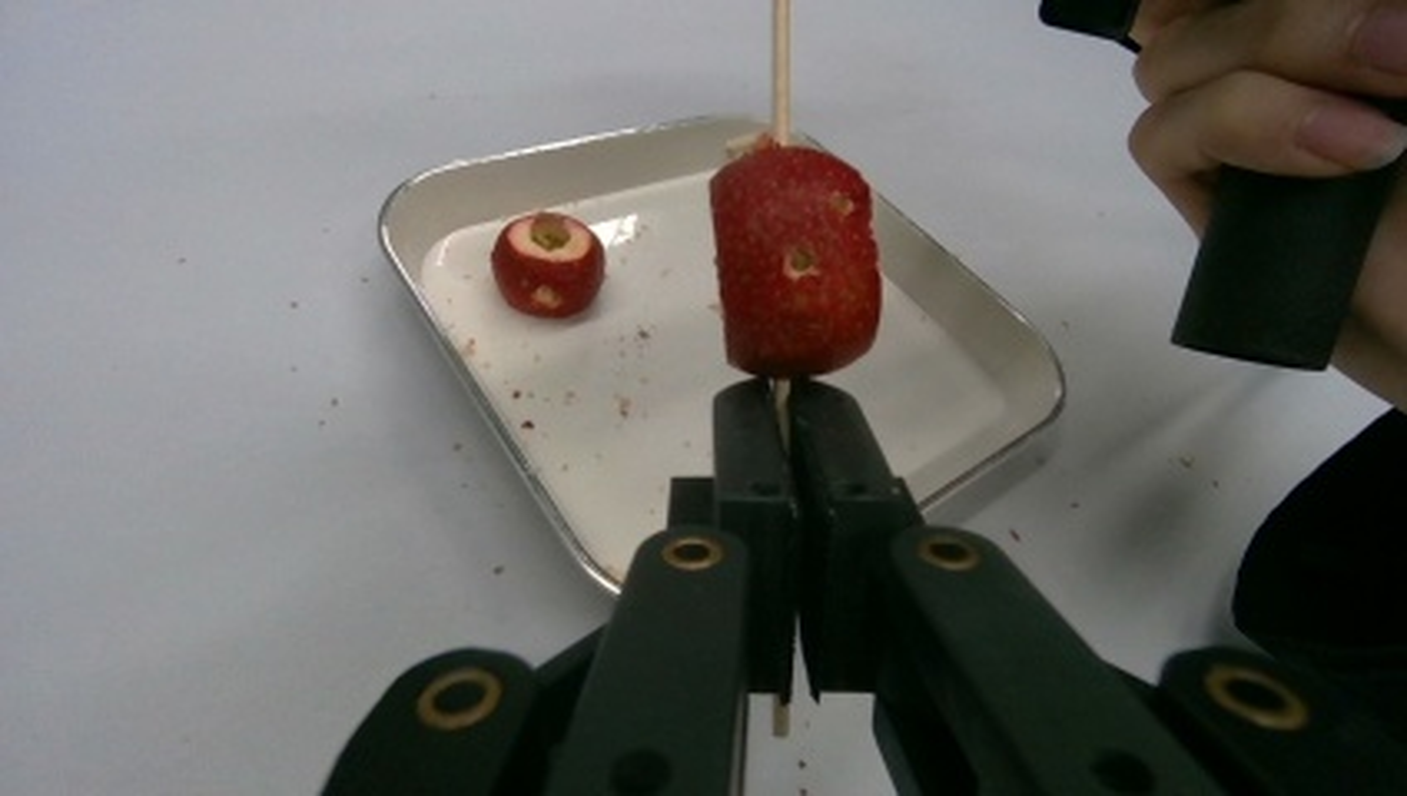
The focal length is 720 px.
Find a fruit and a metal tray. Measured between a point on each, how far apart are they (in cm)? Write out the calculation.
Fruit: pixel (549, 253), depth: about 18.4 cm
Metal tray: pixel (592, 386), depth: about 18.2 cm
Gap across the image: about 3.6 cm
Depth gap = 18.4 - 18.2 = 0.2 cm
Straight-line distance = sqrt(gap across the image^2 + depth gap^2) = sqrt(3.6^2 + 0.2^2) = 3.6 cm
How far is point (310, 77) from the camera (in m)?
0.248
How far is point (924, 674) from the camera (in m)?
0.062
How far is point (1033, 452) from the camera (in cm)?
20.4
